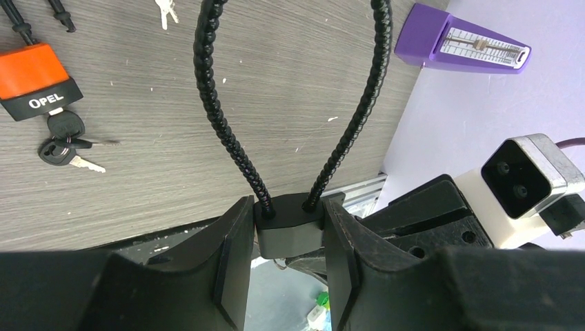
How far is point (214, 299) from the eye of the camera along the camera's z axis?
6.8 centimetres

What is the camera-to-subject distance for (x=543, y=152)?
176 mm

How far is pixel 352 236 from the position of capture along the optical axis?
9.0cm

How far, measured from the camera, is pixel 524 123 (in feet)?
1.97

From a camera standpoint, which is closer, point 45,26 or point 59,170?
point 45,26

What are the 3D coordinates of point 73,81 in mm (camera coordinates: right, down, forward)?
(-165, -64, 222)

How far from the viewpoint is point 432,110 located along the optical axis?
2.334 feet

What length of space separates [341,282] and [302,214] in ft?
0.16

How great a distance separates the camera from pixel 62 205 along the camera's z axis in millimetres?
274

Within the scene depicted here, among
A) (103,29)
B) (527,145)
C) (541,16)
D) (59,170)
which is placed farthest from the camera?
(541,16)

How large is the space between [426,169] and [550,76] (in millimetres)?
299

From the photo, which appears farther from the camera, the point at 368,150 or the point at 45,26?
the point at 368,150

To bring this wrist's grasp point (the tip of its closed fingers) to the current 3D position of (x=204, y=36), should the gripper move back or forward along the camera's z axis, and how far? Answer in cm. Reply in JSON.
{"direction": "back", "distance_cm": 6.5}

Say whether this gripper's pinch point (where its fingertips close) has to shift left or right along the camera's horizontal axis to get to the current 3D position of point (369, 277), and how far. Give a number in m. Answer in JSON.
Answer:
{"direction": "right", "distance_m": 0.017}

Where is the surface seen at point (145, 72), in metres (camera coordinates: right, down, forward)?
(-0.136, -0.087, 0.273)

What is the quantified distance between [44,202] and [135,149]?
0.287 feet

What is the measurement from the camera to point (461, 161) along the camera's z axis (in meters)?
0.68

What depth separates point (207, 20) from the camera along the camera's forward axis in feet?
0.27

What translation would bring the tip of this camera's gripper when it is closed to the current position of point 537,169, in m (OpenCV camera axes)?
(0.145, -0.017, 0.021)

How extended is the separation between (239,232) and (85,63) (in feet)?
0.76

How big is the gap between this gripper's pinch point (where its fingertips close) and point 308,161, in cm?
37.9

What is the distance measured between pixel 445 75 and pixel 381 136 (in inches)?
8.03

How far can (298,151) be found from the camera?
1.620 ft

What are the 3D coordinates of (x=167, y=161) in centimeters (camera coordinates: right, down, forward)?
(-13.9, -0.5, 33.0)

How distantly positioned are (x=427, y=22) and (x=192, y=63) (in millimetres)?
436

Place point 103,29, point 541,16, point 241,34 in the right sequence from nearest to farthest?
1. point 103,29
2. point 241,34
3. point 541,16

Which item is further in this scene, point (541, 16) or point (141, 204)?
point (541, 16)
